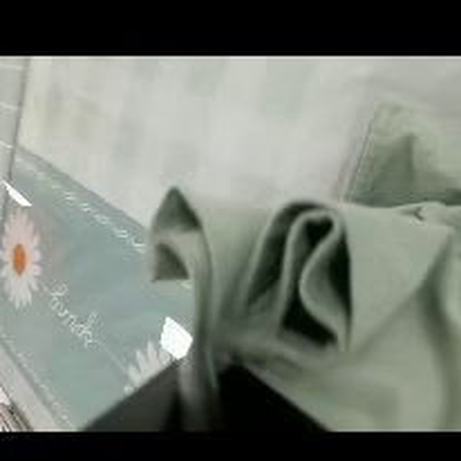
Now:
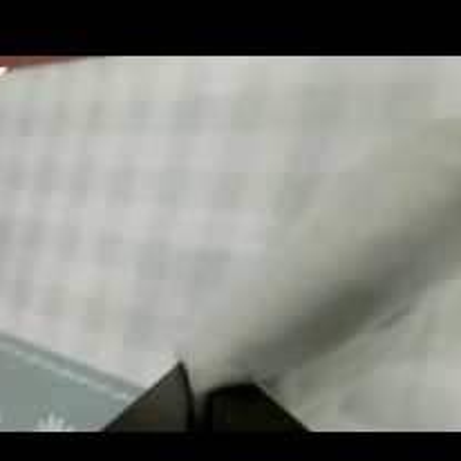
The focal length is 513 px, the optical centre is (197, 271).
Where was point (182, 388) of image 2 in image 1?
on the gripper
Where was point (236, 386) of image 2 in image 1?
on the gripper
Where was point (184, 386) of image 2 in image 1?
on the gripper
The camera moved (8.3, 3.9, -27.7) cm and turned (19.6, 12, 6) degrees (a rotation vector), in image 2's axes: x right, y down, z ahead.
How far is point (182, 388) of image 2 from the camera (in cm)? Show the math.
Same point in image 1: it moves with the camera, so can't triangulate
Depth by eye ≈ 16.1 cm
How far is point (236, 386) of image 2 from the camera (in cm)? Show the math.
Same point in image 1: it moves with the camera, so can't triangulate
Depth by eye ≈ 16.5 cm
